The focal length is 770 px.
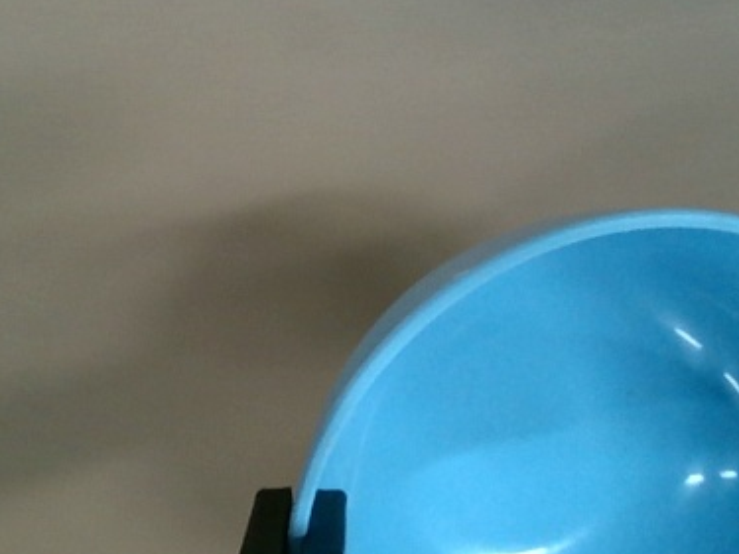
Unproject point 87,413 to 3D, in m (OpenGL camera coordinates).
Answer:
(-0.088, -0.042, -0.238)

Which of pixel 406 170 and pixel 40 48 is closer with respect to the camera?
pixel 40 48

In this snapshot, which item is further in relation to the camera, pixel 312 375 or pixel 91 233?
pixel 312 375

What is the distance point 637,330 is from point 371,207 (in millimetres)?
95

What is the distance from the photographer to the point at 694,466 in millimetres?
181

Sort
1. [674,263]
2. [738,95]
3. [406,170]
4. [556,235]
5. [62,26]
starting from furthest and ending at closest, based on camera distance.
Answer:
1. [738,95]
2. [406,170]
3. [62,26]
4. [674,263]
5. [556,235]

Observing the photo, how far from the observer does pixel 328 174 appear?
0.234 metres

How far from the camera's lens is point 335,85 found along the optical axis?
22.5 centimetres

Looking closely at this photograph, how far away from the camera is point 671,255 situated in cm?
16.6

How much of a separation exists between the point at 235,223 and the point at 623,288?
0.378 ft

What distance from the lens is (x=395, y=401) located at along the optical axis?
0.174m

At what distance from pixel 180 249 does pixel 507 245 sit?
123 mm

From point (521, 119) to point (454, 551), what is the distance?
0.442 feet

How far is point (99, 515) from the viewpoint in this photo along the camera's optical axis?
0.252 meters

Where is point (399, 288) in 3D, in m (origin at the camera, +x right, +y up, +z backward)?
(0.010, -0.004, -0.255)

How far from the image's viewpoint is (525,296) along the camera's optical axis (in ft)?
0.564

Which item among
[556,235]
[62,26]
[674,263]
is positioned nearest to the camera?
[556,235]

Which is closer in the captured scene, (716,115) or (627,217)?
(627,217)

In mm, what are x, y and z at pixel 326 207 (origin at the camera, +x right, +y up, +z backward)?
(-14, 22, -238)

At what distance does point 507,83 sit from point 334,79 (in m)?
0.056

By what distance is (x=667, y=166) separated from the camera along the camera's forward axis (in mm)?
267

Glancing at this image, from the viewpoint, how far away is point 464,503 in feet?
0.596

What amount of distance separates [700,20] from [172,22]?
171 millimetres
